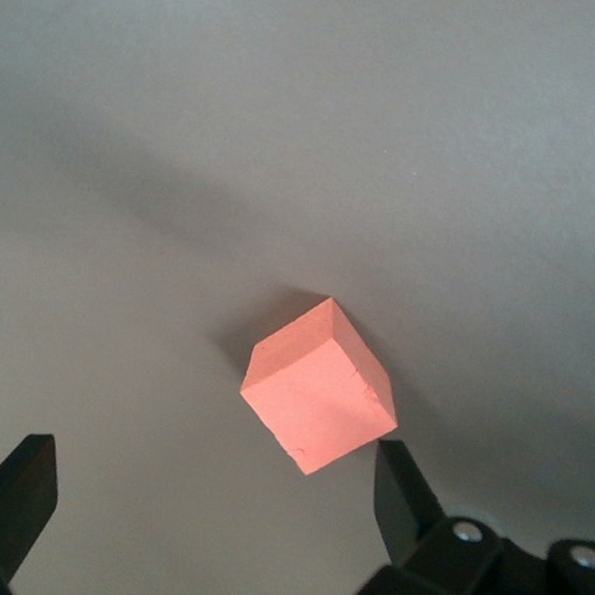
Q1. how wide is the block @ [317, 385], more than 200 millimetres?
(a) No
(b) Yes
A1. a

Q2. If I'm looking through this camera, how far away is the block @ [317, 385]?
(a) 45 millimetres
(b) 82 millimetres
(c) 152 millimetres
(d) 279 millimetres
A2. d

